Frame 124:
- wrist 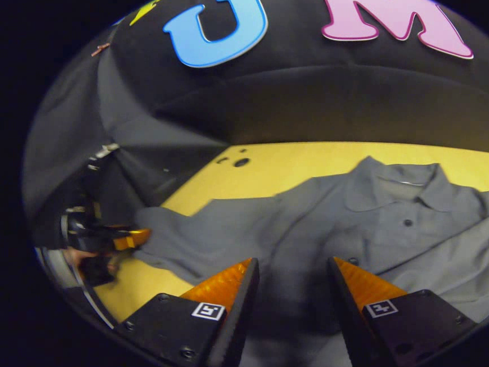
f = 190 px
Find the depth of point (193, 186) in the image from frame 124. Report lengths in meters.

0.498

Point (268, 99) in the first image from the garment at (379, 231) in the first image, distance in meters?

0.403

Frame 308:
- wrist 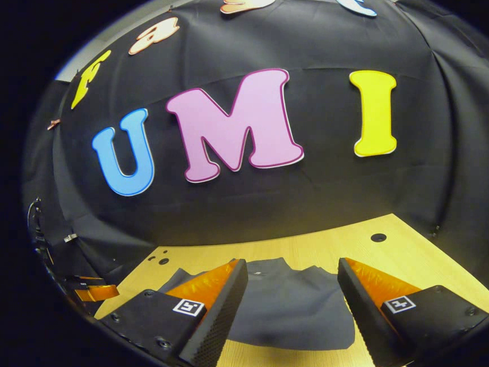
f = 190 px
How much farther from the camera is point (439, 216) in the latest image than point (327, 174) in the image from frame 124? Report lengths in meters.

0.082

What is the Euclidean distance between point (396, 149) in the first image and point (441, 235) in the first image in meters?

0.300

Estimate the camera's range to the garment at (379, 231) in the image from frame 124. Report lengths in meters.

0.196

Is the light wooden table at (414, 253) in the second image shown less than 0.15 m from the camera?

nope

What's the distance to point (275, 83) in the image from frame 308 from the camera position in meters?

0.406

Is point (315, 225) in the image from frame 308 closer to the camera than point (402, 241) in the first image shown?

nope

